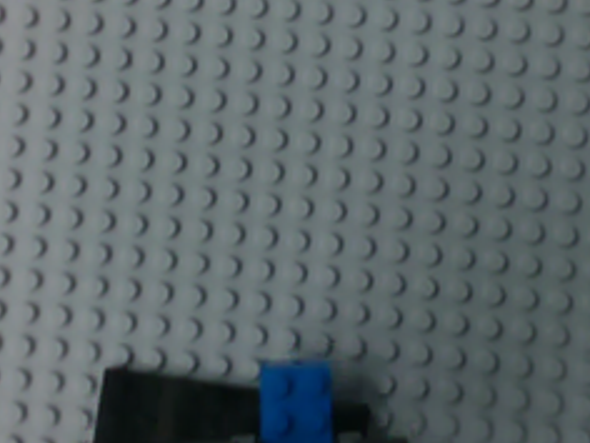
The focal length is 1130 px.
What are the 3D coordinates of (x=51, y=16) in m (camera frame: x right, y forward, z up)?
(-0.059, 0.274, 0.050)

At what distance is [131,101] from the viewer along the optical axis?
27.5 centimetres

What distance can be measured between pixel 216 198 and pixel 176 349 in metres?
0.037

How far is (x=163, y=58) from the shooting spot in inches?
10.81

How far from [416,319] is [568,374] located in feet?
0.126

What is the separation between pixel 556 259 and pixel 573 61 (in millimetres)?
48

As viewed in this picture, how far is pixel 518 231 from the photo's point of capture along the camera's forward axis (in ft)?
0.889

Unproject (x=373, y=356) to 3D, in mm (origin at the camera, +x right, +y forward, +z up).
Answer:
(19, 274, -32)

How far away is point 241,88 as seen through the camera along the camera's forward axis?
0.897ft

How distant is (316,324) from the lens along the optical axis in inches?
10.79

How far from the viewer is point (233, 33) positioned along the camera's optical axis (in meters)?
0.273

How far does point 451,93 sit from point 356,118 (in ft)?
0.078

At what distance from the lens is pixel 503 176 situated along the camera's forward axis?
0.271 m

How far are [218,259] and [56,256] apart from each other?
4.0cm

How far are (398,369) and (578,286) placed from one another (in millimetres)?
47

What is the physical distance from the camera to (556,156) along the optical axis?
10.62 inches

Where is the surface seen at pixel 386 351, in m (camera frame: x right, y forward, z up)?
(0.022, 0.272, -0.031)

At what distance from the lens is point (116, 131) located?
274 mm
